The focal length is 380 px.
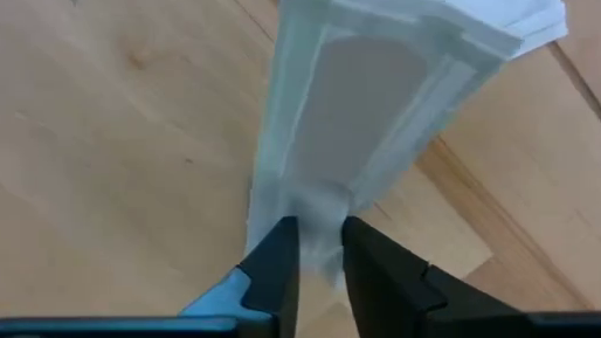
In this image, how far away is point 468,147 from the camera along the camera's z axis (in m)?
0.08

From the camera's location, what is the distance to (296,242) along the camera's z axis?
8.8 cm

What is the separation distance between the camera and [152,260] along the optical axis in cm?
8.4

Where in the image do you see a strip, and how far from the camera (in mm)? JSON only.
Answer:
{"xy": [372, 94], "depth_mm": 93}

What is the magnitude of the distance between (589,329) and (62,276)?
0.09m

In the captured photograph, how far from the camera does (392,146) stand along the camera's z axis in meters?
0.10

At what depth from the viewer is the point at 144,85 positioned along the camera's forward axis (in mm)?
74

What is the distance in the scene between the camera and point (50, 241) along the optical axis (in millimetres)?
80

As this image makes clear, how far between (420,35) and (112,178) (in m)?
0.07

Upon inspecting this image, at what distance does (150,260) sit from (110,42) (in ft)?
0.15

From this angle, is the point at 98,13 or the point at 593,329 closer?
the point at 593,329

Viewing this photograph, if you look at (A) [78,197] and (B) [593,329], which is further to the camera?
(A) [78,197]

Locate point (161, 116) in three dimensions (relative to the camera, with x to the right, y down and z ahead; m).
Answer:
(-0.027, -0.010, 0.074)

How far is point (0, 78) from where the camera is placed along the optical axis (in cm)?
7.2

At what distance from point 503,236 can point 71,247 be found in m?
0.10

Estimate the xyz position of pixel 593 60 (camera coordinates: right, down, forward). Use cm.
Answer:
(6.1, -2.3, 8.0)

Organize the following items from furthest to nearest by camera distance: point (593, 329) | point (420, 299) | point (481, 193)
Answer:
point (481, 193) → point (420, 299) → point (593, 329)

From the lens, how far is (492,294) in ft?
0.31
